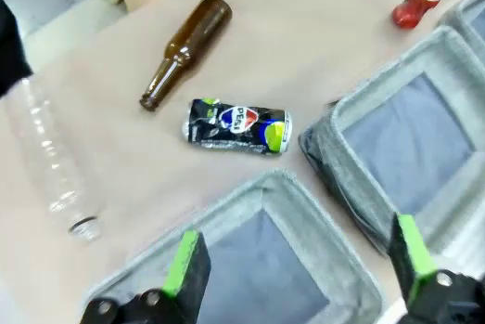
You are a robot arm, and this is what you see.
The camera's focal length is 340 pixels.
grip width for the brown bottle at (210,19) - 5 cm.
camera depth of the brown bottle at (210,19) - 46 cm.
